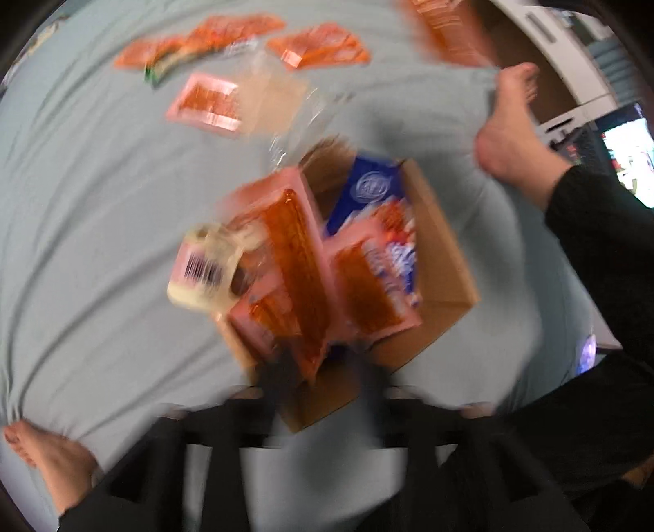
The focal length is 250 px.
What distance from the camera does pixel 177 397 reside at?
19.5 centimetres

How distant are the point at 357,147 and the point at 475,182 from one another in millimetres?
171

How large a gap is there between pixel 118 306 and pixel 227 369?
0.127 m

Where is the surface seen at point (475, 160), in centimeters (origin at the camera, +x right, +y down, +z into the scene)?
(20.9, -16.3, 27.6)

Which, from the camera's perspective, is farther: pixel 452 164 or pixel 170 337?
pixel 452 164

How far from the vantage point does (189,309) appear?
201mm

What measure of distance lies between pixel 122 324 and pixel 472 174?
44.3 centimetres

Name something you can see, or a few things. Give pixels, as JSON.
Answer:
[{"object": "box", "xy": [442, 262]}, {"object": "blue bag", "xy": [368, 192]}]

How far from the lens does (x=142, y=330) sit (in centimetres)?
18.9

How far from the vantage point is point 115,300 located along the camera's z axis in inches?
7.14

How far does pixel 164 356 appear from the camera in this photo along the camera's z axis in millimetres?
193

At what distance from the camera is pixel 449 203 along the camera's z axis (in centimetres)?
26.2

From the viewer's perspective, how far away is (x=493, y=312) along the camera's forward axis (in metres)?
0.279

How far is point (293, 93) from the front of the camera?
0.376ft

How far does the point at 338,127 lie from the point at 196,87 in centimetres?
17.2

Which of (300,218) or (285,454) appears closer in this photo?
(300,218)

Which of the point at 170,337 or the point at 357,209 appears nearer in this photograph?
the point at 357,209

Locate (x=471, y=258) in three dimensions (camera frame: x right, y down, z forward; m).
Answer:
(0.180, -0.024, 0.269)
